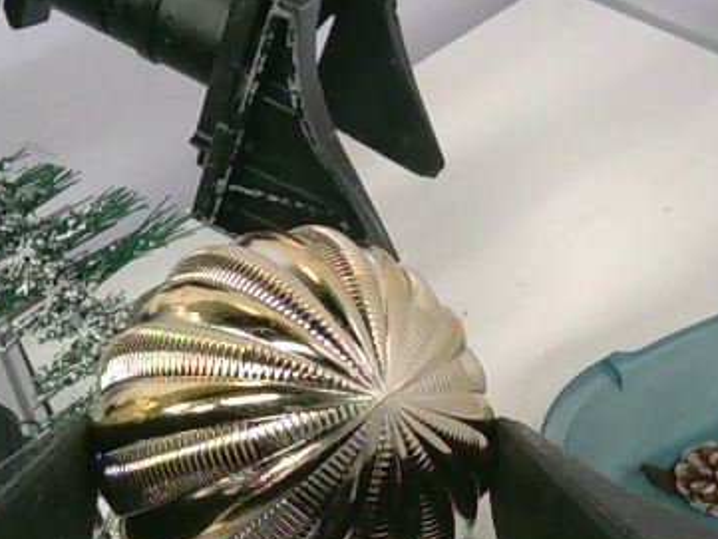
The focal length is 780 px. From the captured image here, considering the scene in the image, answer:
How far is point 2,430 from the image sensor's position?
1.657ft

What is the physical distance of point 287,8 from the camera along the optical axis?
0.887 feet

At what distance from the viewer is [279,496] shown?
11.8 centimetres

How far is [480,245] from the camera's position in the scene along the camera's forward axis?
2.263 feet

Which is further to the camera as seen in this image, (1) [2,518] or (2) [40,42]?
(2) [40,42]

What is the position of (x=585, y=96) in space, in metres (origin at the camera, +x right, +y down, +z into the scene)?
(0.219, -0.166, 0.794)

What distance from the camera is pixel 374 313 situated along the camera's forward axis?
13.5 cm

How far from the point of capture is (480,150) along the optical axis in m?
0.773

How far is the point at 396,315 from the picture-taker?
13.7 cm

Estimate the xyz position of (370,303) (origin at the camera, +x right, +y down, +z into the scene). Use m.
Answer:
(0.002, 0.006, 0.136)

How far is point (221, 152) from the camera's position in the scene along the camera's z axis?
29.8 cm

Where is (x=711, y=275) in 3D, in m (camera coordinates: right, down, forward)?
(0.269, 0.006, 0.616)

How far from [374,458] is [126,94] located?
0.709 metres

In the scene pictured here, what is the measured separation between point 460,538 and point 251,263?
0.197 ft

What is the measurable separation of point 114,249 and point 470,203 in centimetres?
55.8

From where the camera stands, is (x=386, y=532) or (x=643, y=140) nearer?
(x=386, y=532)

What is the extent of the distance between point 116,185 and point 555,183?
0.437 meters

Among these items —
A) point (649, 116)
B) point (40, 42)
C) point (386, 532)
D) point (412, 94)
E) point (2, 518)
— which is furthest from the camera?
point (649, 116)

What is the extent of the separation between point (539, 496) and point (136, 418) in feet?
0.215

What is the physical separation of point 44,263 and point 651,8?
2.730 feet

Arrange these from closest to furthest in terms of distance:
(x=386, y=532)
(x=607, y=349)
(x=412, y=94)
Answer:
(x=386, y=532) → (x=412, y=94) → (x=607, y=349)

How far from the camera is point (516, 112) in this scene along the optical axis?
79.8 centimetres
